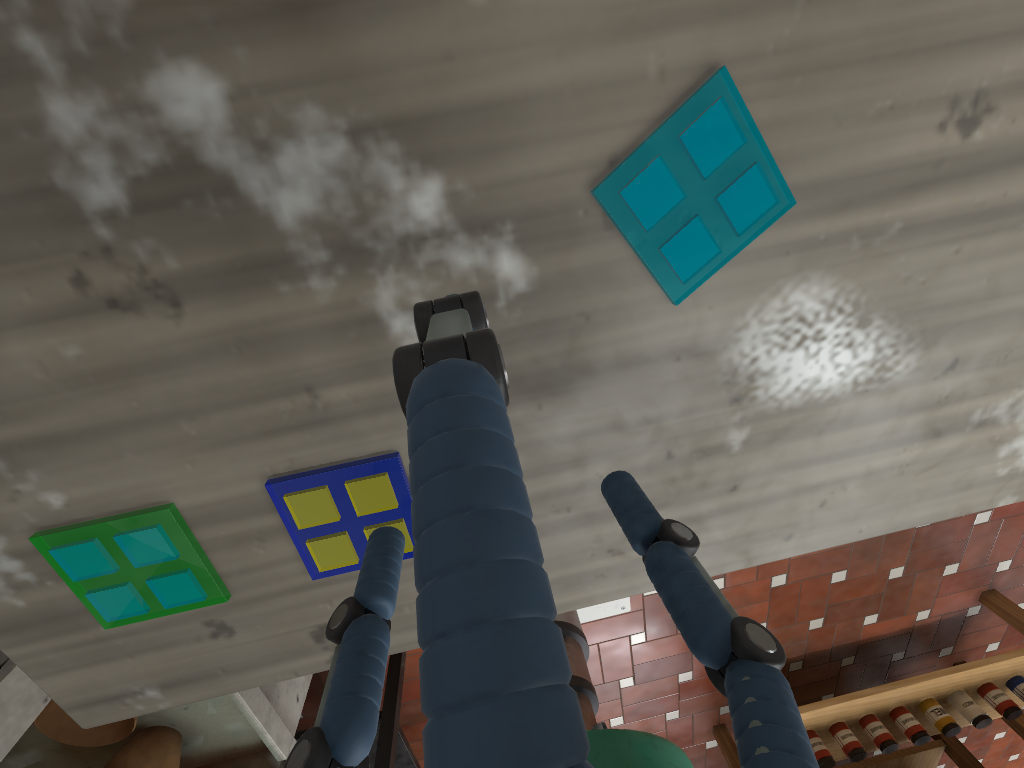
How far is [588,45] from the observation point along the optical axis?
168mm

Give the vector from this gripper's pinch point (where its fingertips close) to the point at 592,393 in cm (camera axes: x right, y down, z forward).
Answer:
(5.2, -2.7, 5.6)

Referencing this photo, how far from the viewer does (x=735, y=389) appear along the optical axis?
0.787ft

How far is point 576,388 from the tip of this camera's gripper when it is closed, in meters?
0.07

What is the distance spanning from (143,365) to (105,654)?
19.9cm

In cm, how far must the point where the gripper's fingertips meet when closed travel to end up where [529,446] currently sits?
6.7

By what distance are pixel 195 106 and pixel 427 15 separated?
9.4 cm

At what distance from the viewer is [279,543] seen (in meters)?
0.24

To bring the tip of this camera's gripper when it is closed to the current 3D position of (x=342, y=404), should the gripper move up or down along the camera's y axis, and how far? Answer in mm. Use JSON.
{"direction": "up", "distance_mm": 22}

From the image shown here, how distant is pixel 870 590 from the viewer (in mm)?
1722

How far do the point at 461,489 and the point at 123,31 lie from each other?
21.3 centimetres

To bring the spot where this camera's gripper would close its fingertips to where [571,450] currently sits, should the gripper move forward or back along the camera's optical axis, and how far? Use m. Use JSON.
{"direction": "forward", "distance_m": 0.069}

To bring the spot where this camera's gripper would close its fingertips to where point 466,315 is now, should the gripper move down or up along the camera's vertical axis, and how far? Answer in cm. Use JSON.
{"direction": "up", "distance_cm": 4.8}

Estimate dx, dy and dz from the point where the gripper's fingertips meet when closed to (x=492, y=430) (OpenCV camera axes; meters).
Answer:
(0.006, -0.025, -0.113)

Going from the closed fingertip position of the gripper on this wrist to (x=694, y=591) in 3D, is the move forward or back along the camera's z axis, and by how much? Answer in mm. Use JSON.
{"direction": "back", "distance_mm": 42}

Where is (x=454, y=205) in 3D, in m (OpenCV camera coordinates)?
(-0.025, -0.077, 0.185)

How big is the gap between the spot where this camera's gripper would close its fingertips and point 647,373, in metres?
0.11

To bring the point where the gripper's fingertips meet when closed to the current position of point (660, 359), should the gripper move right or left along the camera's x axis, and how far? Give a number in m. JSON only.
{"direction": "right", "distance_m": 0.088}

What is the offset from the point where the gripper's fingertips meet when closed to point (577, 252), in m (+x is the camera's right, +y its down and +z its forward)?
(0.039, -0.093, 0.026)

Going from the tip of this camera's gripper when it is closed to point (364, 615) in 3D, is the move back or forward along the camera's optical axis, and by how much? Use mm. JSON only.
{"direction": "back", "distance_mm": 26}
